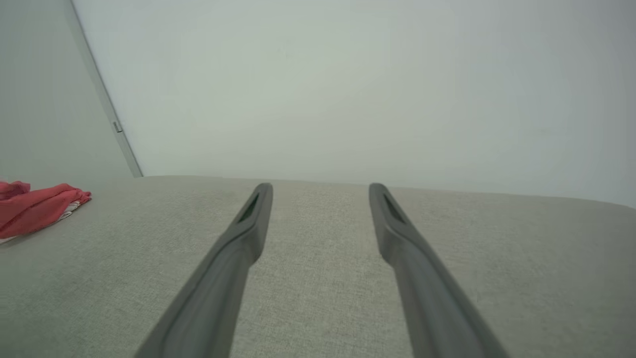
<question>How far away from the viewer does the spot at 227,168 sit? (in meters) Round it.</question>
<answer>About 0.77 m</answer>
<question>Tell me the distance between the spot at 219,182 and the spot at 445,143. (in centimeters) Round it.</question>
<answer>About 52 cm</answer>
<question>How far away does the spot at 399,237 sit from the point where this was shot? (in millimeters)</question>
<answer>About 78 mm</answer>
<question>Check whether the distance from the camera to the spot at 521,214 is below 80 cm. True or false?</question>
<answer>True</answer>
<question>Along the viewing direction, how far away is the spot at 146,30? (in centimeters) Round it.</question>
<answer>About 65 cm</answer>
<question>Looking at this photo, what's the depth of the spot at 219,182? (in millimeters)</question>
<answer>About 551 mm</answer>
